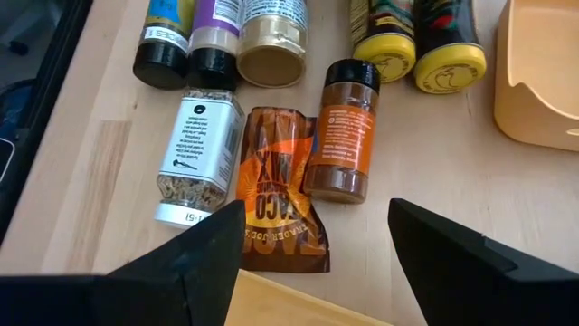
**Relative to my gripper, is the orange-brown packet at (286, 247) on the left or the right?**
left

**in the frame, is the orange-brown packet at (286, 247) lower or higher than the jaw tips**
lower

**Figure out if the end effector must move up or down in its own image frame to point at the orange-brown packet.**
down

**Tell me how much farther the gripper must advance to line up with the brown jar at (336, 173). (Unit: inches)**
3.5in

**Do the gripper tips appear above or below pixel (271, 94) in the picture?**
below

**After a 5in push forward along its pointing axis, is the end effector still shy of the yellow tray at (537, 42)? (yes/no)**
yes

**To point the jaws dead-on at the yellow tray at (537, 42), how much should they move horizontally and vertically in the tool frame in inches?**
right: 8.1in, then up: 2.6in

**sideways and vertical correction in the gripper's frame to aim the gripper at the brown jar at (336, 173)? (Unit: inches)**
right: 0.8in, then down: 0.8in

